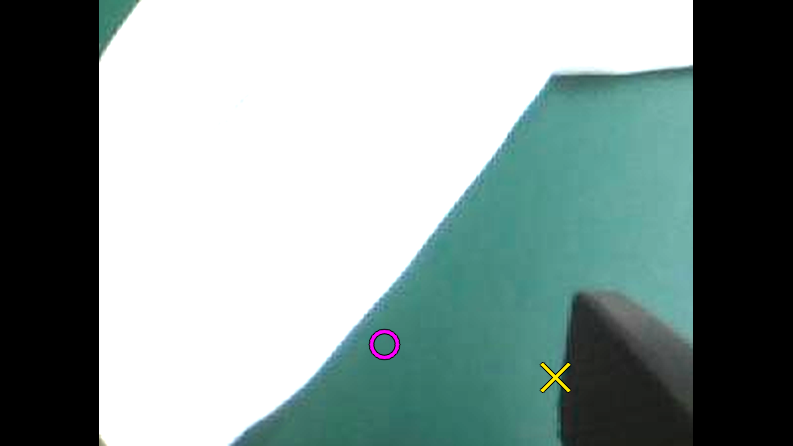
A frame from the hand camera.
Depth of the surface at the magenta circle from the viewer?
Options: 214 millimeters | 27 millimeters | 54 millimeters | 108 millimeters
214 millimeters
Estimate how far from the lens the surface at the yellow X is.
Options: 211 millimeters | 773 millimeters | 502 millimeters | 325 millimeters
211 millimeters
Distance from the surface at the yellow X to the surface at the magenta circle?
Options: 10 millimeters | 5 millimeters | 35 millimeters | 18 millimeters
35 millimeters
